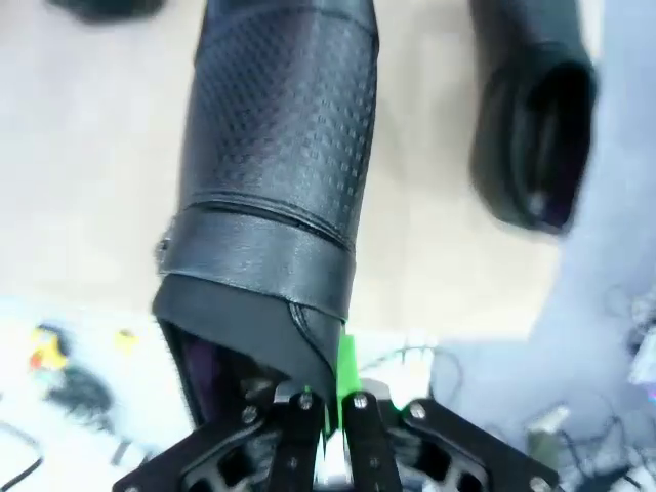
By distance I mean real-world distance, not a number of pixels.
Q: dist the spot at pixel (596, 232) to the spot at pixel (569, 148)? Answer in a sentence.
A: Between the spot at pixel (596, 232) and the spot at pixel (569, 148), the distance is 1364 millimeters.
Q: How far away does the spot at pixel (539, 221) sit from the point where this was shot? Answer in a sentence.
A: In camera coordinates, the spot at pixel (539, 221) has a depth of 194 millimeters.
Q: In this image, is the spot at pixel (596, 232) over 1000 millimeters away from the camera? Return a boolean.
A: true
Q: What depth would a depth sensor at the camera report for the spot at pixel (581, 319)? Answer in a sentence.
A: The image puts the spot at pixel (581, 319) at a depth of 1411 millimeters.
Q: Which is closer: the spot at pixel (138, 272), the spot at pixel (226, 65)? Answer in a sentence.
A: Of the two, the spot at pixel (138, 272) and the spot at pixel (226, 65), the one nearest the camera is the spot at pixel (226, 65).
